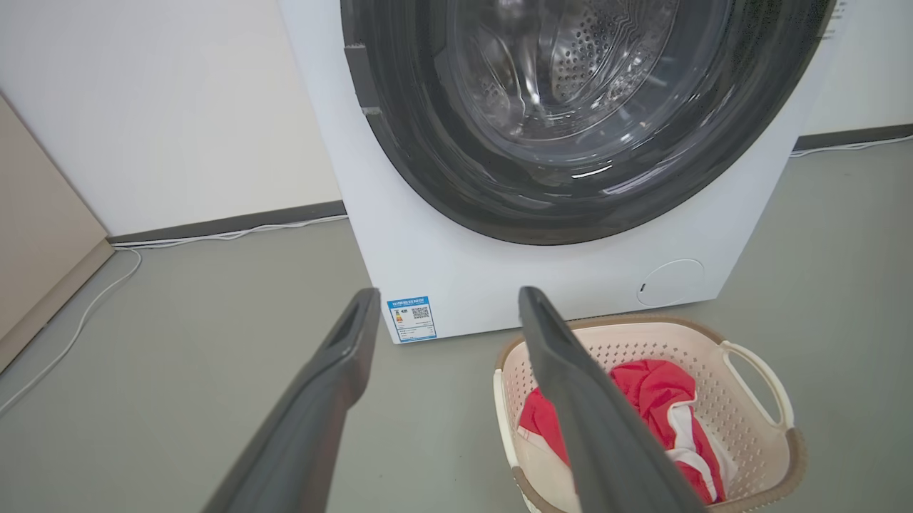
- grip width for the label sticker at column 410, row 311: 7 cm
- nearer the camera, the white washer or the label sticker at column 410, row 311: the white washer
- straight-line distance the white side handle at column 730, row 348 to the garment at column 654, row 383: 10 cm
